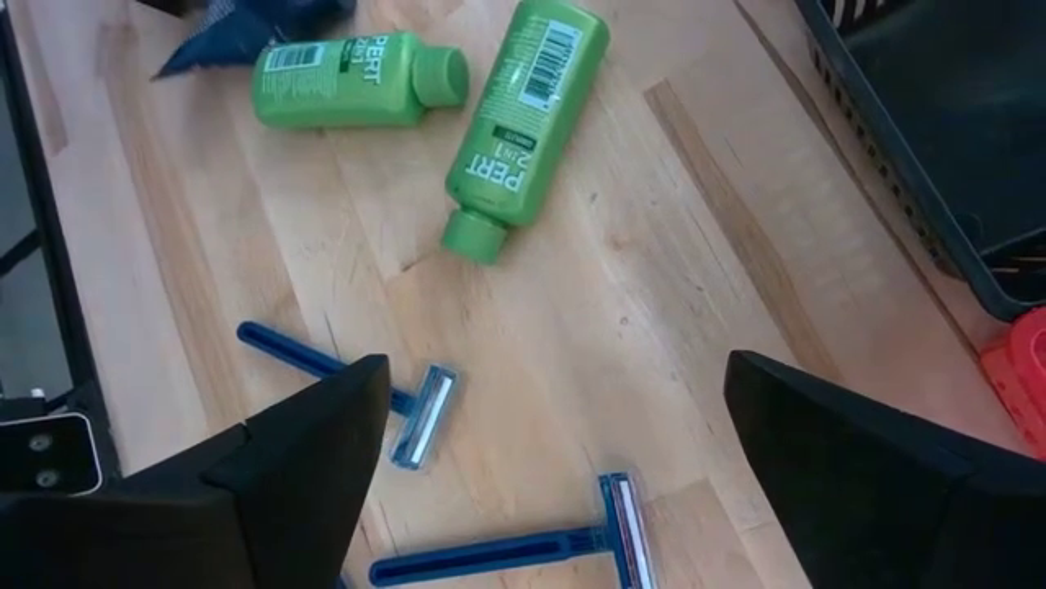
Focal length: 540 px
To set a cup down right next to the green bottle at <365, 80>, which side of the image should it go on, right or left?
Left
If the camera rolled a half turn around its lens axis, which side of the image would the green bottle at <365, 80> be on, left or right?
Right
